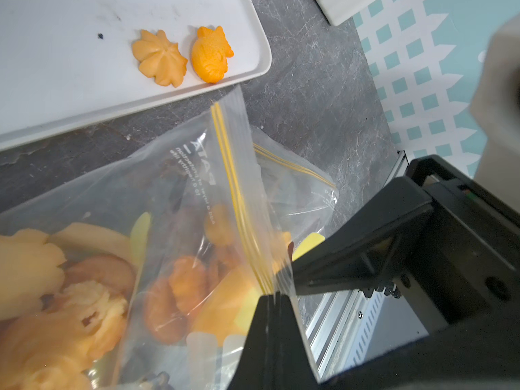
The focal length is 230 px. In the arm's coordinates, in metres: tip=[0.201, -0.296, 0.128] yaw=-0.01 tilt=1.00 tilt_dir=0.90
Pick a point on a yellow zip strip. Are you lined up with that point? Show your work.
Yellow zip strip: at (270, 155)
Going straight down, the gripper lands at: (271, 308)
Gap right in the image ~ 0.099 m
Gap up in the image ~ 0.119 m
Image right, in the arm's axes = (cos(yaw), sin(yaw)) = (cos(-0.01), sin(-0.01)) = (1.000, -0.010)
Image up, in the arm's axes = (-sin(yaw), cos(yaw)) = (0.010, 1.000)
Move = gap right * image right + gap up * image up = 0.099 * (1.000, -0.010) + 0.119 * (0.010, 1.000) = (0.100, 0.118) m
New position = tip + move = (0.201, -0.296) + (0.100, 0.118) = (0.301, -0.178) m
Length of the move = sqrt(0.100**2 + 0.118**2) = 0.155 m
Lined up (within 0.02 m)? 0.155 >= 0.02, so no
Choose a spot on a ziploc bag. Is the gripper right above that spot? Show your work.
Ziploc bag: at (41, 280)
Going straight down, the gripper lands at: (271, 308)
Gap right in the image ~ -0.072 m
Gap up in the image ~ 0.009 m
Image right, in the arm's axes = (cos(yaw), sin(yaw)) = (cos(-0.01), sin(-0.01)) = (1.000, -0.010)
Image up, in the arm's axes = (-sin(yaw), cos(yaw)) = (0.010, 1.000)
Move = gap right * image right + gap up * image up = -0.072 * (1.000, -0.010) + 0.009 * (0.010, 1.000) = (-0.072, 0.010) m
New position = tip + move = (0.201, -0.296) + (-0.072, 0.010) = (0.129, -0.286) m
Length of the move = sqrt((-0.072)**2 + 0.010**2) = 0.073 m
Lined up (within 0.02 m)? 0.073 >= 0.02, so no
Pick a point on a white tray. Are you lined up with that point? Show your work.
White tray: at (36, 80)
Going straight down, the gripper lands at: (271, 308)
Gap right in the image ~ -0.094 m
Gap up in the image ~ 0.115 m
Image right, in the arm's axes = (cos(yaw), sin(yaw)) = (cos(-0.01), sin(-0.01)) = (1.000, -0.010)
Image up, in the arm's axes = (-sin(yaw), cos(yaw)) = (0.010, 1.000)
Move = gap right * image right + gap up * image up = -0.094 * (1.000, -0.010) + 0.115 * (0.010, 1.000) = (-0.093, 0.116) m
New position = tip + move = (0.201, -0.296) + (-0.093, 0.116) = (0.108, -0.180) m
Length of the move = sqrt((-0.093)**2 + 0.116**2) = 0.149 m
Lined up (within 0.02 m)? 0.149 >= 0.02, so no
